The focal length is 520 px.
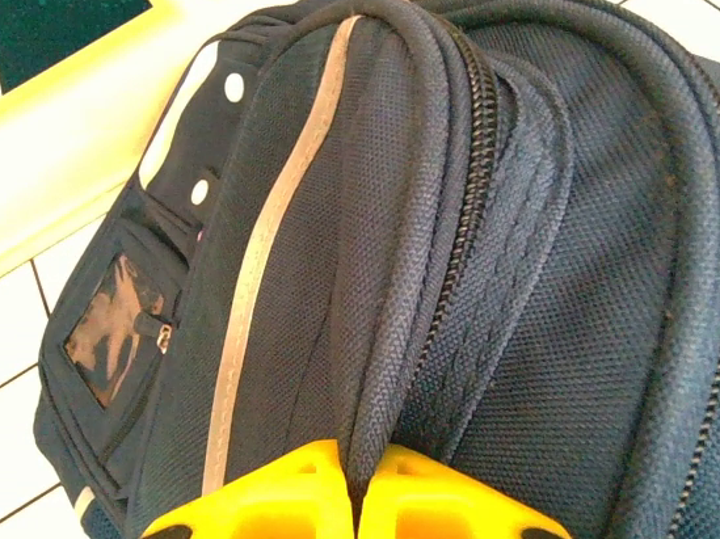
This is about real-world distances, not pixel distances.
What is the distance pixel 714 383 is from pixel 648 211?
28mm

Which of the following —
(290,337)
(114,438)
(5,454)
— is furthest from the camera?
(5,454)

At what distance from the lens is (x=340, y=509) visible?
0.07m

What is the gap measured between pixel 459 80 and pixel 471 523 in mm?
68

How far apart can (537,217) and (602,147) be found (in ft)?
0.06

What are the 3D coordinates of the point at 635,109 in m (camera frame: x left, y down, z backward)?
(-0.049, -0.028, -0.093)

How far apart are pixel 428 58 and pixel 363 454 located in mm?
65

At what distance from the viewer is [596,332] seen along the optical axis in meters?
0.08

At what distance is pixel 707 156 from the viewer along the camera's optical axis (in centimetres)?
8.2

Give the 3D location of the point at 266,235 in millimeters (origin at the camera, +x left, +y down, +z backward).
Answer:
(22, -8, -121)

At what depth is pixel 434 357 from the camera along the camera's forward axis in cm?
8.4

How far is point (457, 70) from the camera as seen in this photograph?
0.291 ft

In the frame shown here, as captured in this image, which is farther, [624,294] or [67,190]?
[67,190]

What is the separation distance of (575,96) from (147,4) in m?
0.38

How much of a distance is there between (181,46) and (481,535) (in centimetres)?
44.1

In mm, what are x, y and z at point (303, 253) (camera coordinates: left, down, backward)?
(12, -3, -113)

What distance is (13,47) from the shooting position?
0.36 m

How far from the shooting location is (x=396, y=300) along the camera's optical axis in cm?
7.8

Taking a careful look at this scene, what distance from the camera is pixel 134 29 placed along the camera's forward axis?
1.273ft

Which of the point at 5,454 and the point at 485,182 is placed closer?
the point at 485,182

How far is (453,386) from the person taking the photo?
0.281ft

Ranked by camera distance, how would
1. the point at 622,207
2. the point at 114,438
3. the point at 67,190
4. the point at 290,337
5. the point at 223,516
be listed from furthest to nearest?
the point at 67,190 > the point at 114,438 > the point at 290,337 > the point at 622,207 > the point at 223,516

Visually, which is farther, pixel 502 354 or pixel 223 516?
pixel 502 354
